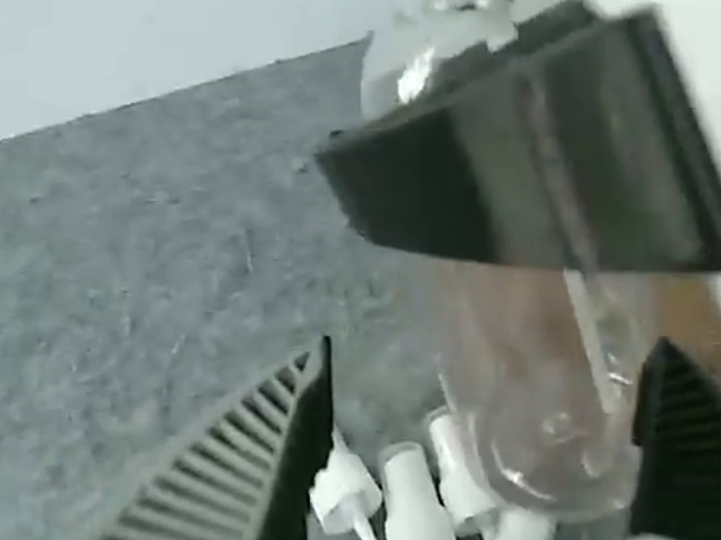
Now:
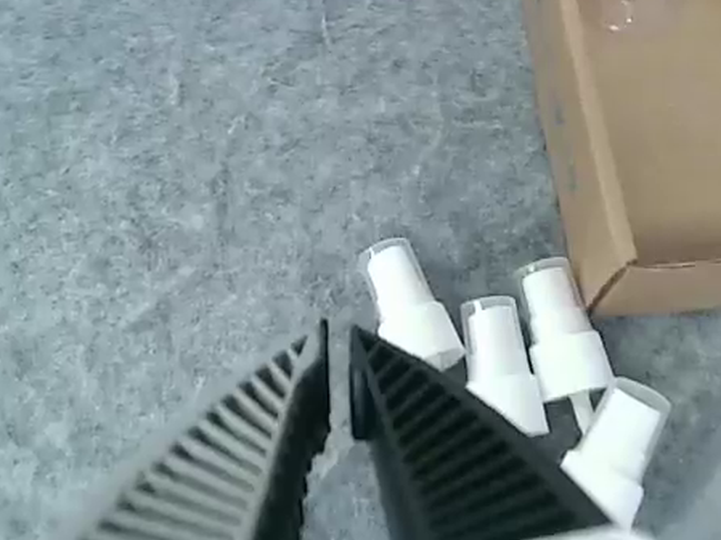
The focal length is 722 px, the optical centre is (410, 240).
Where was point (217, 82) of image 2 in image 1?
[162, 315]
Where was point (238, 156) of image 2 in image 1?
[179, 367]
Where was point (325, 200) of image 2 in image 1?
hidden
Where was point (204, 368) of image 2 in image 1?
out of view
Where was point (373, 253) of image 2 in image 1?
hidden
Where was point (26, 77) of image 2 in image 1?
out of view
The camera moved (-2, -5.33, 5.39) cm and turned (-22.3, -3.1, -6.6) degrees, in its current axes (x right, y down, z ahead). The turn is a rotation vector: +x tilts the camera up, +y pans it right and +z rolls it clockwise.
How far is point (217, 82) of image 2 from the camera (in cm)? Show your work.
Same point in image 1: (162, 315)
Lens distortion: small
Corrected for the turn = (162, 315) rotated by (22.3, 3.1, 6.6) degrees = (205, 1)
Parallax in y = 1 - 82 = -81 px
Pixels from centre = 1 - 240 = -239 px
Depth = (focal length · move down - pixels from centre · move ahead) / parallax = (722 · (-5.33) - (-239) · 5.39) / (-81) = (-3848.26 - (-1288.21)) / (-81) = -2560.05 / (-81) = 31.6 cm
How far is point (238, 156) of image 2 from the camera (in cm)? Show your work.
Same point in image 1: (179, 367)
Lens distortion: small
Corrected for the turn = (179, 367) rotated by (22.3, 3.1, 6.6) degrees = (222, 58)
Parallax in y = 58 - 156 = -98 px
Pixels from centre = 58 - 240 = -182 px
Depth = (focal length · move down - pixels from centre · move ahead) / parallax = (722 · (-5.33) - (-182) · 5.39) / (-98) = (-3848.26 - (-980.98)) / (-98) = -2867.28 / (-98) = 29.3 cm
